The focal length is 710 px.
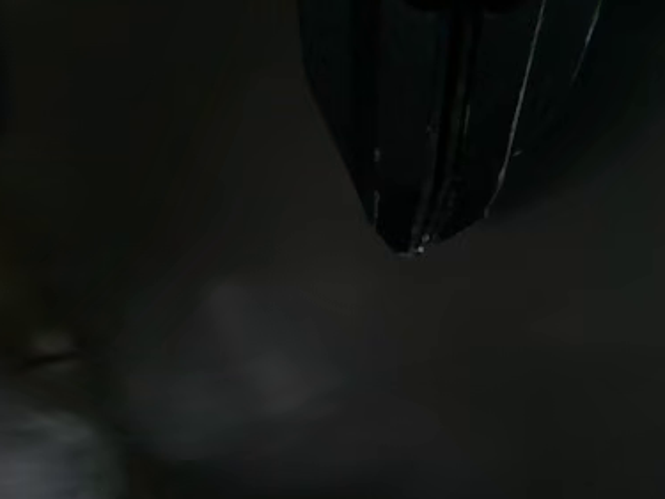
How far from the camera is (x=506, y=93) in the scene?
79 mm

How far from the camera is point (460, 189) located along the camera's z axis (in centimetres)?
9.1

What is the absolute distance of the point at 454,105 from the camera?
0.080 metres

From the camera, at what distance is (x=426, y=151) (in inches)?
3.37

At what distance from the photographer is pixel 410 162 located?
0.087m
